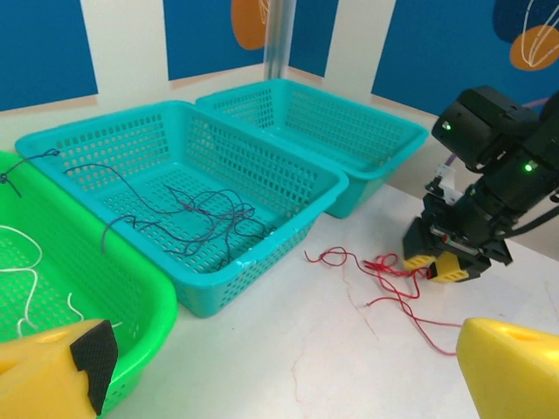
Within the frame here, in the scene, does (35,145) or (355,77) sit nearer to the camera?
(35,145)

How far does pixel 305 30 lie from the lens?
2.326 ft

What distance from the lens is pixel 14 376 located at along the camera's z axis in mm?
65

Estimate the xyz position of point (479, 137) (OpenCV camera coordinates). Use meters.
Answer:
(0.191, -0.068, 0.325)

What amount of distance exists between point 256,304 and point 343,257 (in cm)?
14.6

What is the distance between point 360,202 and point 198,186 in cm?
25.9

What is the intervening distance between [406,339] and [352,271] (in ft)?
0.349

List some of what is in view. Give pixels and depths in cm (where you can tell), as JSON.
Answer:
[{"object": "red cable", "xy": [384, 266]}, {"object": "table", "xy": [288, 349], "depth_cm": 35.0}]

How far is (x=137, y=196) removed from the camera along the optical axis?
517 mm

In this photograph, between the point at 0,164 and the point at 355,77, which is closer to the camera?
the point at 0,164

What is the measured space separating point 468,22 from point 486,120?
309mm

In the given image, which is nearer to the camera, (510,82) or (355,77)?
(510,82)

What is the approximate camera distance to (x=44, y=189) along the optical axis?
1.184ft

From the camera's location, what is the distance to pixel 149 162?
567mm

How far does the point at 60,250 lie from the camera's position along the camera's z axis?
36.5 cm

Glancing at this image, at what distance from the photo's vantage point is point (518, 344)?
0.074m

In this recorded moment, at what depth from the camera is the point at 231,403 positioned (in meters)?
0.301

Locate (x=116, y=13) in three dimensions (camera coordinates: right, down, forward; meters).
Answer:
(-0.230, -0.275, 0.478)
